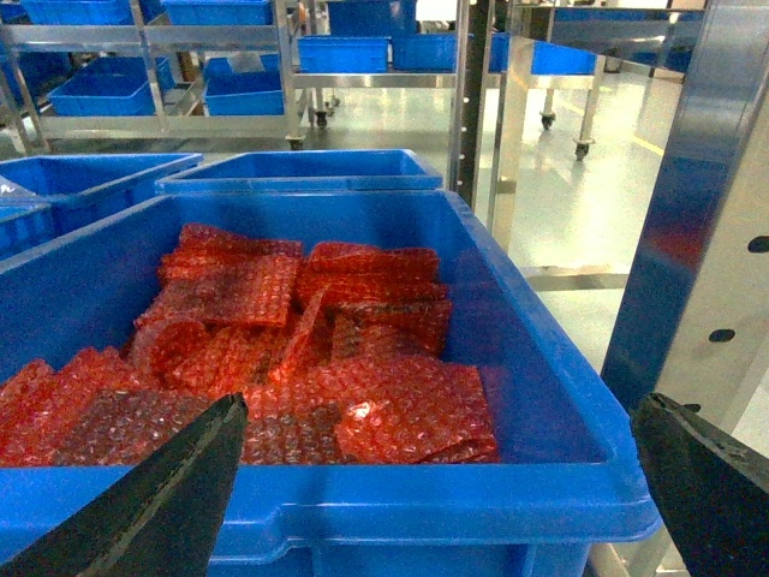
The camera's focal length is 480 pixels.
Operator: For this frame, decide whether the end effector is aligned with the deep bin seen at <567, 489> to within 3 cm.
Robot: nope
Operator: Please estimate how far the deep bin seen at <567, 489> lies ahead of the gripper tips along its pointing axis. (Unit: centimeters) Tell me briefly.
Robot: Around 1.7 cm to go.
